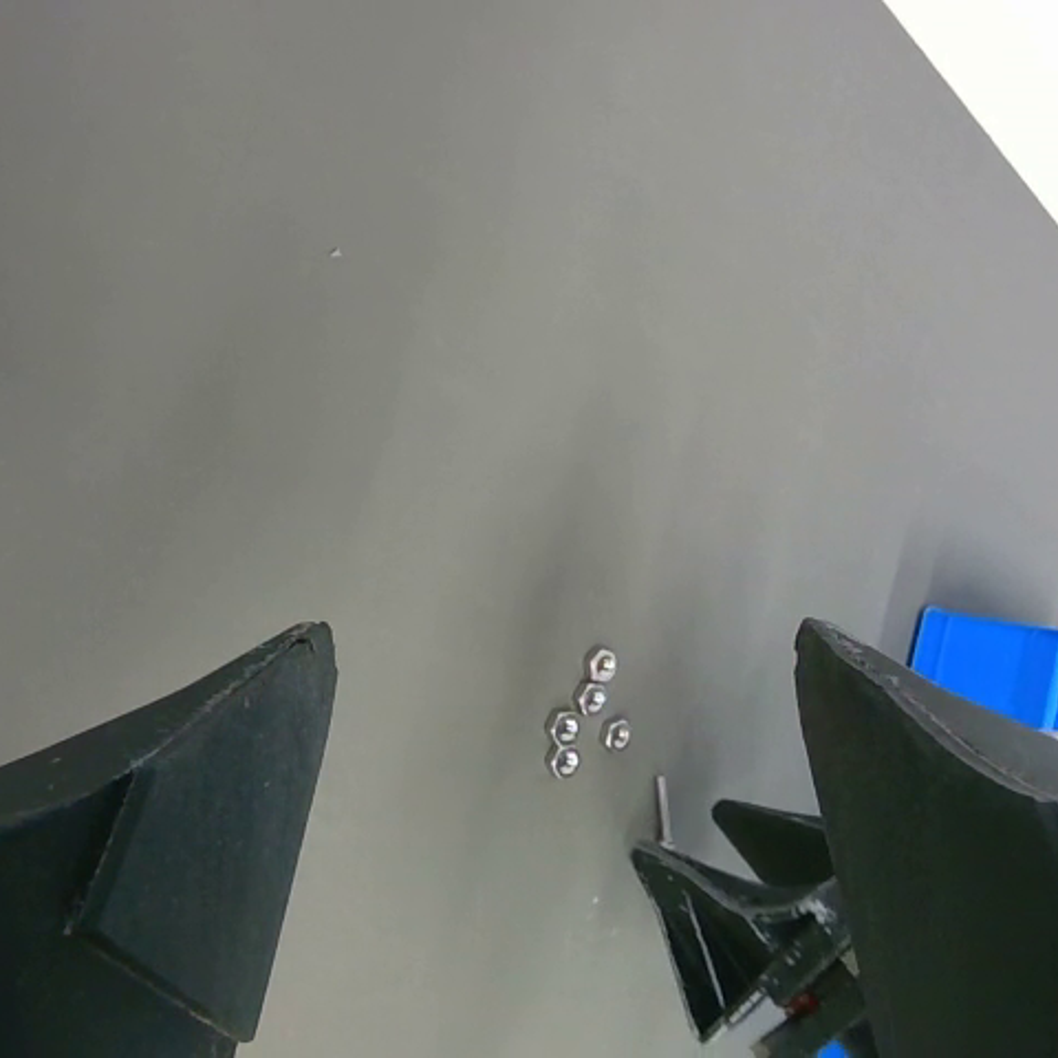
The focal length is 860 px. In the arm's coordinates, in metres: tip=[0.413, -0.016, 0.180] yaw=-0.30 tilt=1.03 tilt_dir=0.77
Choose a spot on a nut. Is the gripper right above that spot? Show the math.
Nut: at (567, 726)
Going straight down, the gripper lands at: (256, 582)
Offset right in the image ≈ 0.129 m
Offset up in the image ≈ -0.067 m
Image right, in the arm's axes = (cos(yaw), sin(yaw)) = (cos(-0.30), sin(-0.30)) = (0.955, -0.296)
Image up, in the arm's axes = (-sin(yaw), cos(yaw)) = (0.296, 0.955)
Move = offset right × image right + offset up × image up = 0.129 × (0.955, -0.296) + (-0.067) × (0.296, 0.955) = (0.103, -0.102) m
Target = tip + move = (0.413, -0.016) + (0.103, -0.102) = (0.516, -0.118) m
Length of the move = √(0.103² + (-0.102)²) = 0.145 m
Lined up (within 0.02 m)? 0.145 ≥ 0.02, so no
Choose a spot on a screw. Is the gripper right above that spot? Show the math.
Screw: at (616, 737)
Going straight down, the gripper lands at: (256, 582)
Offset right in the image ≈ 0.158 m
Offset up in the image ≈ -0.077 m
Image right, in the arm's axes = (cos(yaw), sin(yaw)) = (cos(-0.30), sin(-0.30)) = (0.955, -0.296)
Image up, in the arm's axes = (-sin(yaw), cos(yaw)) = (0.296, 0.955)
Move = offset right × image right + offset up × image up = 0.158 × (0.955, -0.296) + (-0.077) × (0.296, 0.955) = (0.128, -0.120) m
Target = tip + move = (0.413, -0.016) + (0.128, -0.120) = (0.541, -0.136) m
Length of the move = √(0.128² + (-0.120)²) = 0.175 m
Lined up (within 0.02 m)? 0.175 ≥ 0.02, so no
